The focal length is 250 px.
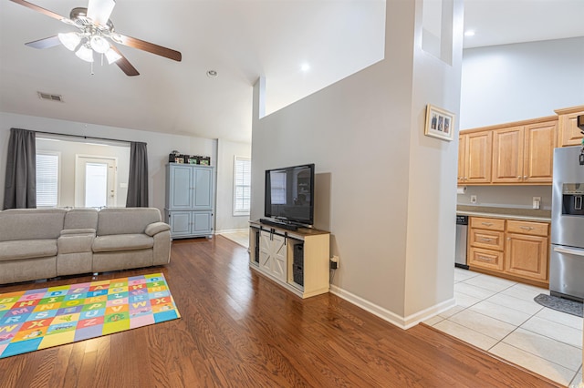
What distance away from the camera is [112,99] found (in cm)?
474

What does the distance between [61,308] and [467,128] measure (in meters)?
5.94

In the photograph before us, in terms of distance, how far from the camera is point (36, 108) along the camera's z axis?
4.83 m

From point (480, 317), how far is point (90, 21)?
170 inches

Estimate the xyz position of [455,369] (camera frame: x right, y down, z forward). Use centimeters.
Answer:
(110, 118, 171)

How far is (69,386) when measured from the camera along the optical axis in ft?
4.95

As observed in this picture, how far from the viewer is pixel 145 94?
4684mm

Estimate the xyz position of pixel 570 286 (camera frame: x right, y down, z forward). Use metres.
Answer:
(3.10, 1.03, 2.83)

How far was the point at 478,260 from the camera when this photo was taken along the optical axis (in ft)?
12.3

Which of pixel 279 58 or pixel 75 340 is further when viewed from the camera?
pixel 279 58

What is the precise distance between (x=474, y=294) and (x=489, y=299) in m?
0.15

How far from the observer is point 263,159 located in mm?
4359

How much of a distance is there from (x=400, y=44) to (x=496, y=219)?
286 cm

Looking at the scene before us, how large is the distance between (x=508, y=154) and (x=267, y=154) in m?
3.61

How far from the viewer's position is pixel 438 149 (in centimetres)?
246

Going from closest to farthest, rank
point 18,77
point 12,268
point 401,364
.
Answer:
1. point 401,364
2. point 12,268
3. point 18,77

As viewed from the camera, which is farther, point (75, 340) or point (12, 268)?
point (12, 268)

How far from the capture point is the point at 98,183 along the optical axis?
6441 millimetres

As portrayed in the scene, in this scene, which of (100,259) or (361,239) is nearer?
(361,239)

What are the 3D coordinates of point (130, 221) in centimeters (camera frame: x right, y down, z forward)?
(-264, 46, 416)

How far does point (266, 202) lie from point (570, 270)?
373 cm

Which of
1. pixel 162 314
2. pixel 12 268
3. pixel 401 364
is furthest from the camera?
pixel 12 268

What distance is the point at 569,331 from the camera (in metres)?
2.19
